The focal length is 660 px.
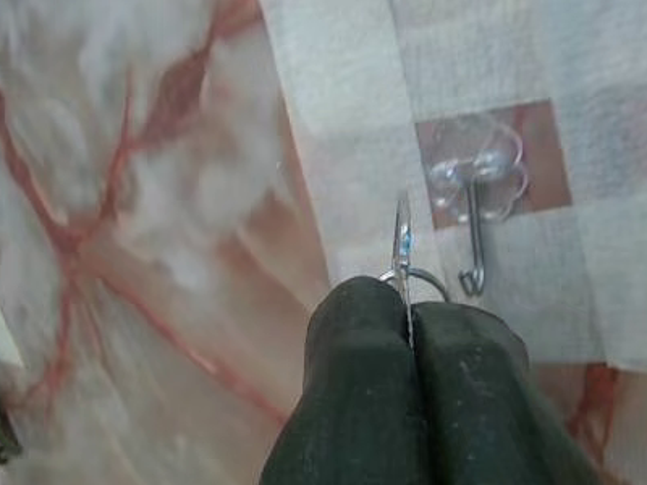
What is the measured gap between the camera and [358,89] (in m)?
0.152

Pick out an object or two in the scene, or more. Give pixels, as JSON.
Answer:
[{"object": "key ring", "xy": [410, 272]}, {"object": "small clear hook", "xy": [474, 206]}]

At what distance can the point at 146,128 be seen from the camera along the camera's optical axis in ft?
0.666

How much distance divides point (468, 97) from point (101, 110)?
128 mm

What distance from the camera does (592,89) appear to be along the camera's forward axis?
12.0 centimetres

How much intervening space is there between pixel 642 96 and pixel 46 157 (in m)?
0.202

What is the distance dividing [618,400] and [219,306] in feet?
0.397

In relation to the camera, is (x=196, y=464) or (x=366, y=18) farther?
(x=196, y=464)

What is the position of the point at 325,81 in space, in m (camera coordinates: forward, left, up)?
(0.157, -0.001, 0.038)

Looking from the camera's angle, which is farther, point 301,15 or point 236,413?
point 236,413

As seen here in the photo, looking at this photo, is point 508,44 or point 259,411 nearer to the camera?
point 508,44

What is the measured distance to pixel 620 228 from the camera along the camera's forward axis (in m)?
0.125

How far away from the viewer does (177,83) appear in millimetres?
189

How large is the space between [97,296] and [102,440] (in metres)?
0.076

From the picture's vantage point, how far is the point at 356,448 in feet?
0.199

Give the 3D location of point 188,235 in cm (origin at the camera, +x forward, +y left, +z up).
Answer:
(20.6, 4.2, 0.2)

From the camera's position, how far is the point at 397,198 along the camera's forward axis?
0.506 ft

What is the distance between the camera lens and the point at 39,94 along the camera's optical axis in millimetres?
233
